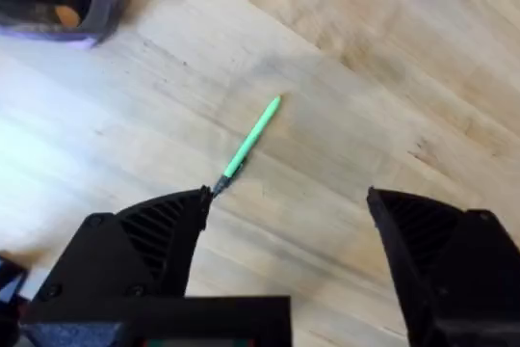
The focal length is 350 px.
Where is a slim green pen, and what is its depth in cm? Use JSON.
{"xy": [248, 143], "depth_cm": 42.1}
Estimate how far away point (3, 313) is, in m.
0.42
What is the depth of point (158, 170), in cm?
42.8
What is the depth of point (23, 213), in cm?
42.7
